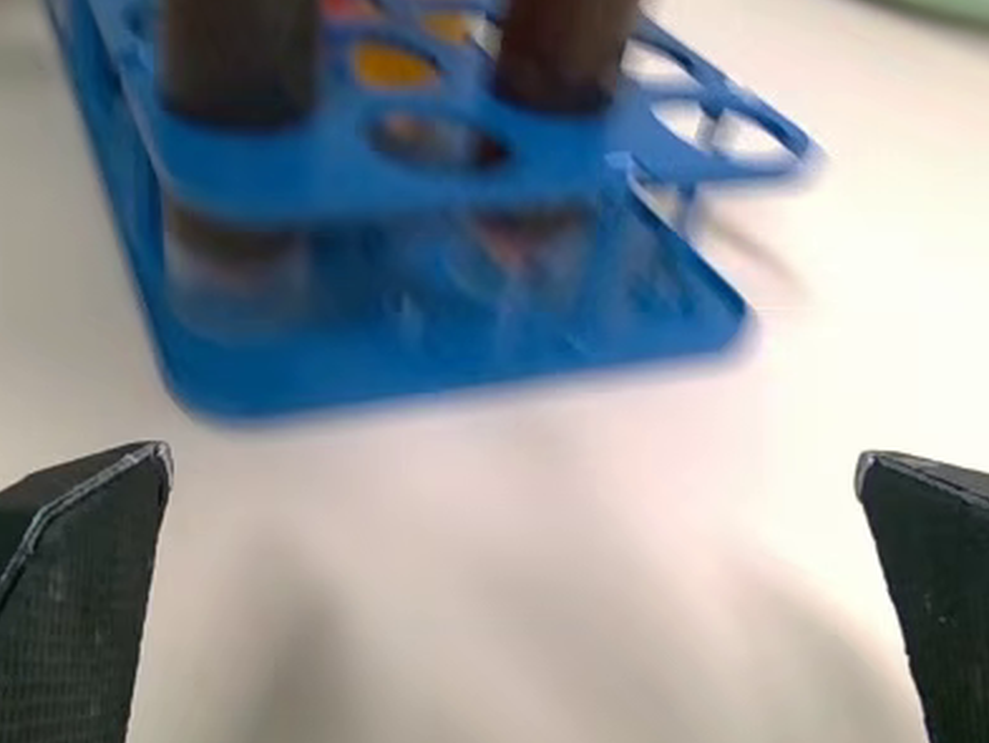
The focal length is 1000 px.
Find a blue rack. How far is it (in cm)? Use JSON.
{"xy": [416, 313], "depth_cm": 19.6}
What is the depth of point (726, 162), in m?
0.185
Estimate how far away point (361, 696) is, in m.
0.137
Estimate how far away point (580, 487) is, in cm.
17.6
